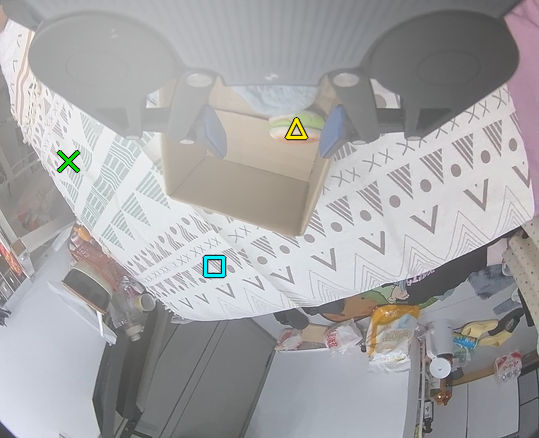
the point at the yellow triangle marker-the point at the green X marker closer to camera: point at the yellow triangle marker
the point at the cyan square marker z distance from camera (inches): 19
